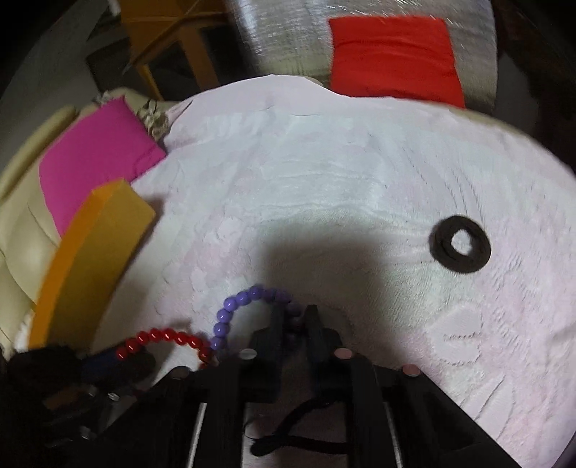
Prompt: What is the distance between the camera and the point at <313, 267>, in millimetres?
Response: 139 millimetres from the camera.

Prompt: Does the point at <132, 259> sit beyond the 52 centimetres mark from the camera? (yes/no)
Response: No.

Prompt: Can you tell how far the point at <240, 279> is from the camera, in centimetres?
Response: 15.0 centimetres or so.

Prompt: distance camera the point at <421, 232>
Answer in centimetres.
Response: Maybe 13.4 centimetres.

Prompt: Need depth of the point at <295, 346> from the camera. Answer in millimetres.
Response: Estimated at 114 millimetres.

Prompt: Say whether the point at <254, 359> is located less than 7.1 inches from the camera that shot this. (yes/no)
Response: Yes.

